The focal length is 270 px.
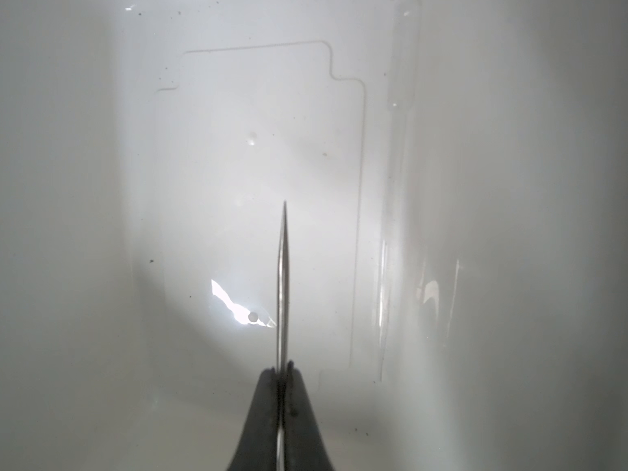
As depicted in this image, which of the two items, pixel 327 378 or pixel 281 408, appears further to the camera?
pixel 327 378

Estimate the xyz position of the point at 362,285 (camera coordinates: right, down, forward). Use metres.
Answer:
(0.030, 0.030, 0.184)

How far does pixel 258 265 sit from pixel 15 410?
0.524 ft

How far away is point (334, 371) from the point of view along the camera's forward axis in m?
0.196

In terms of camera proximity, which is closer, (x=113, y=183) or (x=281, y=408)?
(x=281, y=408)

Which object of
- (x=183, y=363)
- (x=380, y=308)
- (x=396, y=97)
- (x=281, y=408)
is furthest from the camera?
(x=183, y=363)

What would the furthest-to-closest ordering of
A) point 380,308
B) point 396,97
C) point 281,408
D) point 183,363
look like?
point 183,363 → point 380,308 → point 396,97 → point 281,408

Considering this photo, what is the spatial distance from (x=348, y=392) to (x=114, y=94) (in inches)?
10.06

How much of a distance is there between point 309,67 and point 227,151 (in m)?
0.070

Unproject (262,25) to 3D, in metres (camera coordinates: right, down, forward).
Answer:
(-0.032, -0.119, 0.160)

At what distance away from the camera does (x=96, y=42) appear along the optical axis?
0.542 feet

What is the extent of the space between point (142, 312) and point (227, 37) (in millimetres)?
194

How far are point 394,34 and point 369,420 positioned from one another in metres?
0.231

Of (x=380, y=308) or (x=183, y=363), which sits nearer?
(x=380, y=308)

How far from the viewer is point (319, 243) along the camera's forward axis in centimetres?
18.1

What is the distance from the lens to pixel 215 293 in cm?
19.3

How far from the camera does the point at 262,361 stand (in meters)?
0.200

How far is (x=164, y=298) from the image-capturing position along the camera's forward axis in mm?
198

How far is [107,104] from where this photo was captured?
0.173m

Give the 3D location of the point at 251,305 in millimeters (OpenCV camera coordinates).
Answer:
(-46, 47, 193)

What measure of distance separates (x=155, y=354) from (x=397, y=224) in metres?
0.203

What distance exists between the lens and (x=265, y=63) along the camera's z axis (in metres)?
0.164

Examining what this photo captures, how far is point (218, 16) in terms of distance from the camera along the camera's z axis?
161 mm
